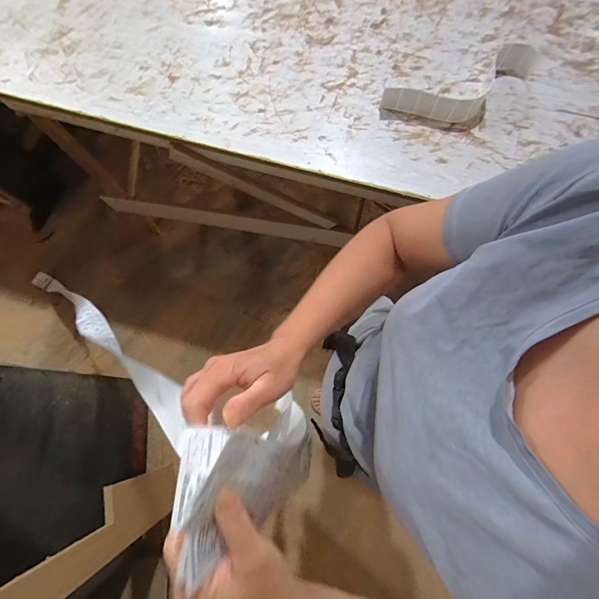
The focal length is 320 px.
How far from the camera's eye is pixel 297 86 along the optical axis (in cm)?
81.7

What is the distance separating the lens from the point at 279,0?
0.892 metres

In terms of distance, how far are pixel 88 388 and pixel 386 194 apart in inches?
38.68

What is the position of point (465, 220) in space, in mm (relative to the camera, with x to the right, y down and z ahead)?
(152, -72, 295)

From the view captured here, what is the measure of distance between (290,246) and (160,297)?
680 millimetres

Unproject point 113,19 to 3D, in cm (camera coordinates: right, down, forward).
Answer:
(-51.5, -77.4, 88.6)

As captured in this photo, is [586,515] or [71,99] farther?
[71,99]

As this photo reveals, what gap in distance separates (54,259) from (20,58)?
926mm

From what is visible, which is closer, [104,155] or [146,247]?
[104,155]

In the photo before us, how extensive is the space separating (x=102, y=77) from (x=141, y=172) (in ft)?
2.523

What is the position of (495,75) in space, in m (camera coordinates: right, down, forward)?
(0.479, -0.546, 0.784)

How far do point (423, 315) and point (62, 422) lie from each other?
979 mm

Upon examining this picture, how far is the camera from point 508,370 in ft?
0.734

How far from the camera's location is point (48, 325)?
150.0 cm

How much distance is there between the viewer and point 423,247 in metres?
0.384

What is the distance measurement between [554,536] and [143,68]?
112.8 cm

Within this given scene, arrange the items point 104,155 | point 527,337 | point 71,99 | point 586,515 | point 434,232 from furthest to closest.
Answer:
point 104,155
point 71,99
point 434,232
point 527,337
point 586,515

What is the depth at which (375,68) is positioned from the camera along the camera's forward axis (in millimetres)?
817

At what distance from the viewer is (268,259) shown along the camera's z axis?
5.135 ft

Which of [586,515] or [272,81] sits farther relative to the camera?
[272,81]

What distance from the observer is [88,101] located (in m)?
0.805

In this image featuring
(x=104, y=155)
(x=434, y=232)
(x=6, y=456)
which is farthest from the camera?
(x=104, y=155)

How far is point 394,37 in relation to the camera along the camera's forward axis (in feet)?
2.739
